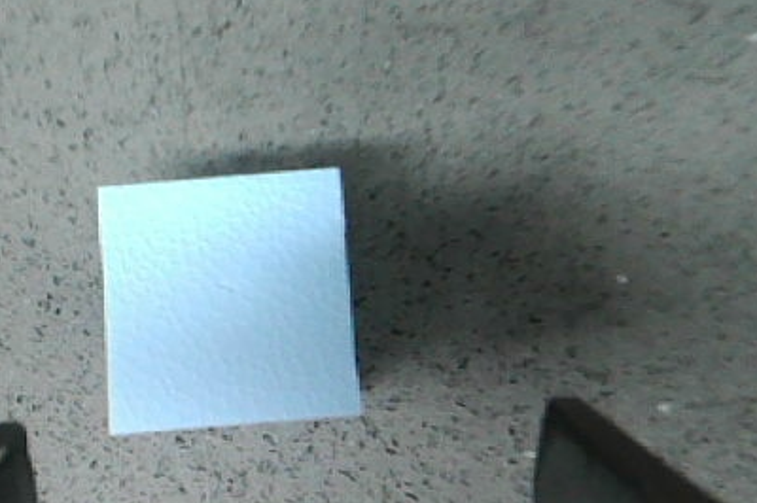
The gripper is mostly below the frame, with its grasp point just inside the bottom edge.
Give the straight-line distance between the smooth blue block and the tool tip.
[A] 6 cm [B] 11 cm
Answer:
[B] 11 cm
